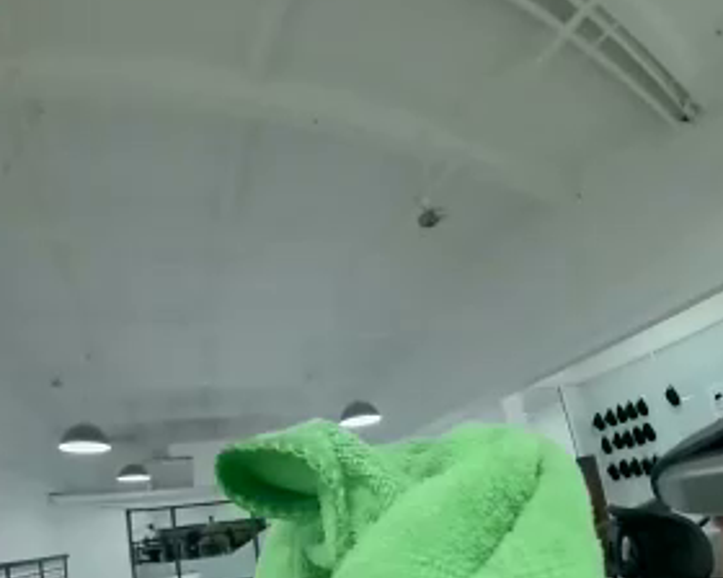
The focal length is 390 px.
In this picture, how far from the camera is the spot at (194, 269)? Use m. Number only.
3.82
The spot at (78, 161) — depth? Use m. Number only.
2.58
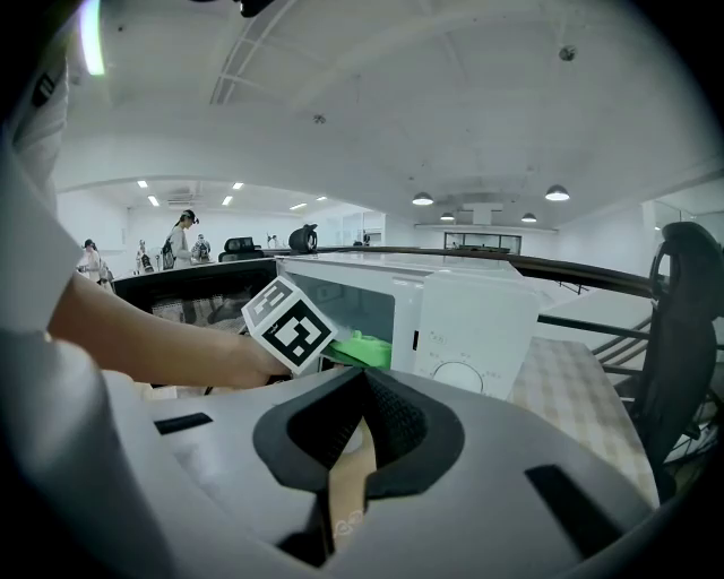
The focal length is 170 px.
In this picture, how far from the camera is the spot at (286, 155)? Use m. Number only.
2.72
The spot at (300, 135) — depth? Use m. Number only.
2.59
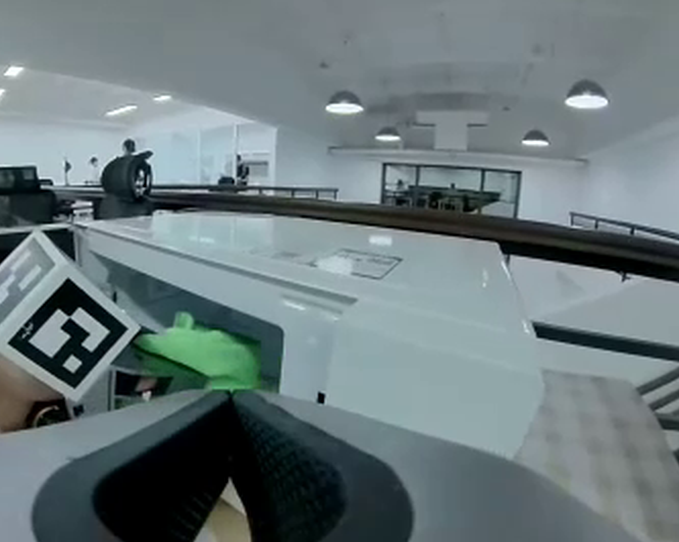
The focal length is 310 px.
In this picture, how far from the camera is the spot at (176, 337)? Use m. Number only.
0.24
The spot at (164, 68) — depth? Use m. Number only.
2.93
